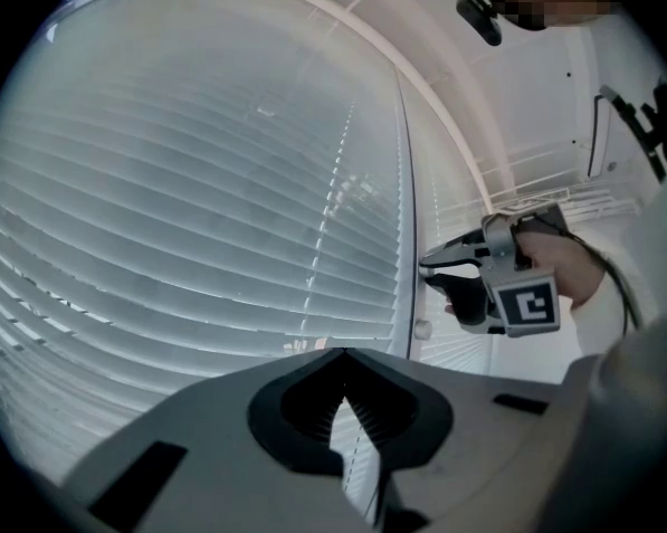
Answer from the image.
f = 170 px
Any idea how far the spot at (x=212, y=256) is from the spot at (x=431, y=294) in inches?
16.0 inches
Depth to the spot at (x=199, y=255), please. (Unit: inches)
5.0 inches
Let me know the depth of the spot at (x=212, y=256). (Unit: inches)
5.3 inches
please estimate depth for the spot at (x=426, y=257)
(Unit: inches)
9.3 inches
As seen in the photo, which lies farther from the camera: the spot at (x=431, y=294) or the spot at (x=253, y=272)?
The spot at (x=431, y=294)
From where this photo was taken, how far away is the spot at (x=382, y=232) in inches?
10.5 inches
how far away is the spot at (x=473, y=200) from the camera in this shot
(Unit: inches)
35.8 inches
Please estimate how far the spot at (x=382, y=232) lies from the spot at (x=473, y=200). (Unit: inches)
45.8 inches
